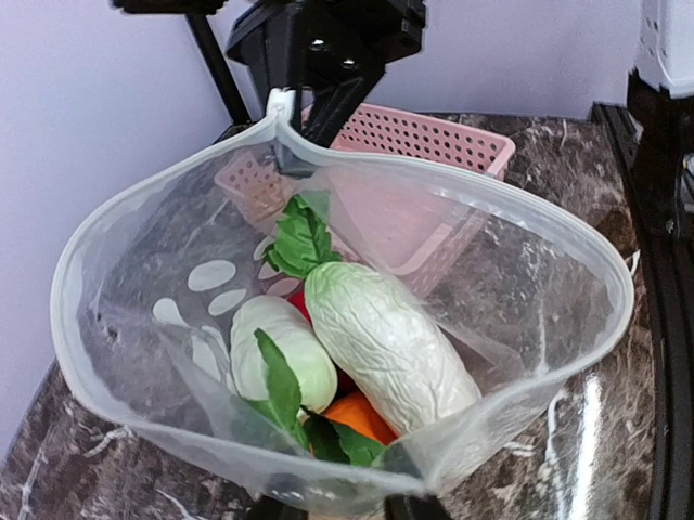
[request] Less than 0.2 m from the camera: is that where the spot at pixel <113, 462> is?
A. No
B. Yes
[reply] A
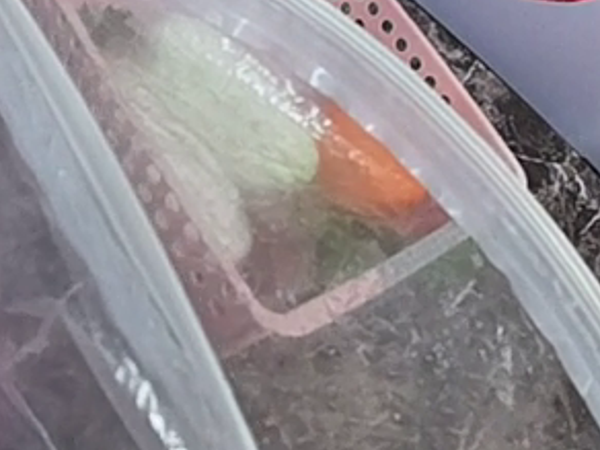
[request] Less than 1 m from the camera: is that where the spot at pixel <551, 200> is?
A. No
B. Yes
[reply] B
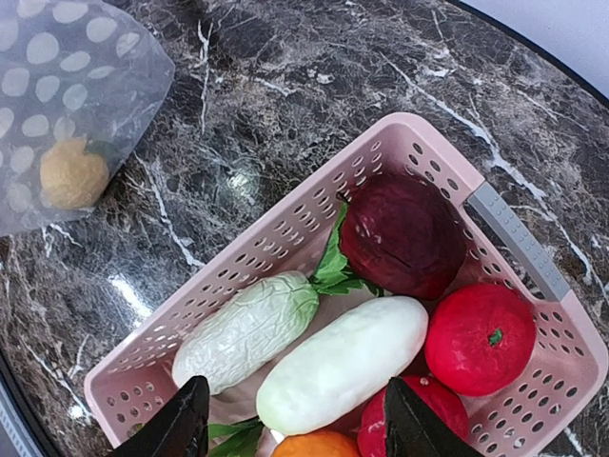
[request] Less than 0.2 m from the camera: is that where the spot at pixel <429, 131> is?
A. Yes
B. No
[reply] A
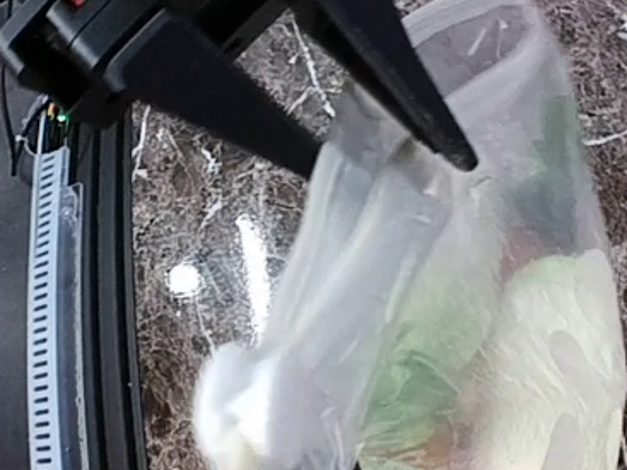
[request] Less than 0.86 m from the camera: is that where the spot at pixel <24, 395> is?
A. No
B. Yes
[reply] B
